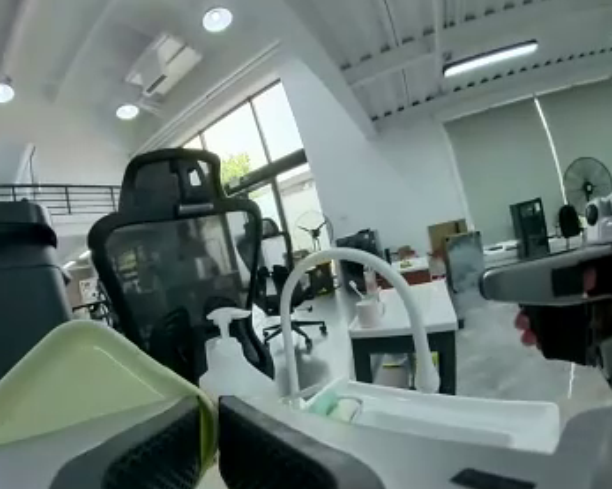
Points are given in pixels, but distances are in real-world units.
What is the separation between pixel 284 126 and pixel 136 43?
3.61m

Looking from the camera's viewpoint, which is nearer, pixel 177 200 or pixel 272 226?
pixel 177 200

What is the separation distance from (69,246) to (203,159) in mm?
5750

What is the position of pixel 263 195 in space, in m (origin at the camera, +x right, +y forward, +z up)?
(-0.902, 5.950, 1.111)

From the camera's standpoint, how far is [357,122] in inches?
155.15

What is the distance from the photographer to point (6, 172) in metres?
3.10

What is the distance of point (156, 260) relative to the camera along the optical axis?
587mm

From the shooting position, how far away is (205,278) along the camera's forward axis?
708 mm

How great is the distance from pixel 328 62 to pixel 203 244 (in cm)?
238.7

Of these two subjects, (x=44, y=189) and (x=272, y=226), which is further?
(x=44, y=189)

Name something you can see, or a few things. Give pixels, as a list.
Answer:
- tray (57, 394)

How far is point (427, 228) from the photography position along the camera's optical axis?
469.4 cm

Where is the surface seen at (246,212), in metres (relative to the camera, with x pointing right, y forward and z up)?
(-0.175, 0.793, 0.098)

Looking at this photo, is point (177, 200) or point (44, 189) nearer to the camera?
point (177, 200)

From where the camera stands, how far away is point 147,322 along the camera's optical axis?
0.58 m

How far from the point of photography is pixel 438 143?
14.989 ft

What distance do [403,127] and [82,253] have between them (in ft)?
22.51

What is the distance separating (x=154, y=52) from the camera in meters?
4.09
